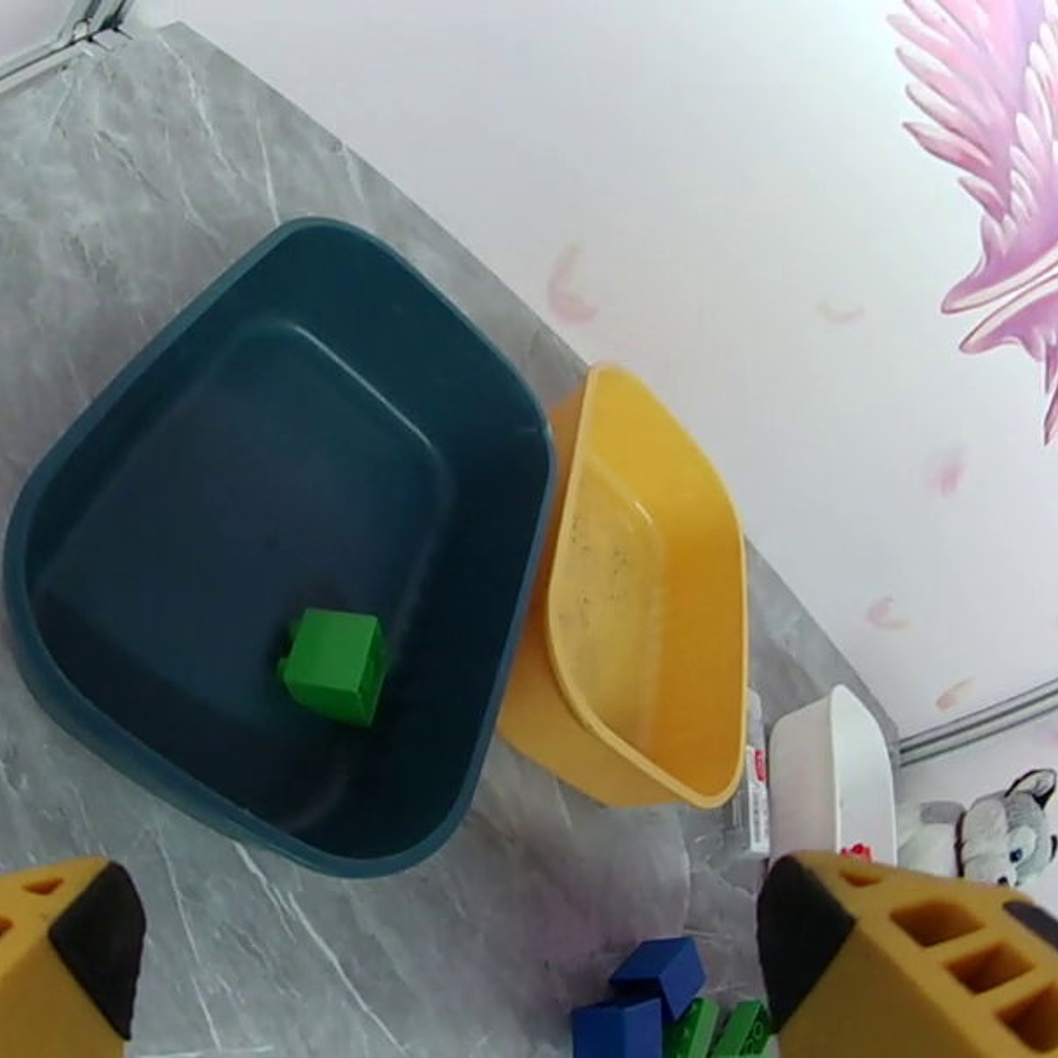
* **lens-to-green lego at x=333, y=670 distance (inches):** 10.0
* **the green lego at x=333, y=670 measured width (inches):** 1.4
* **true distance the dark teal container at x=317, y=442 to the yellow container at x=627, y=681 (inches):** 8.9
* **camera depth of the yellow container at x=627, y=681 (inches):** 16.4
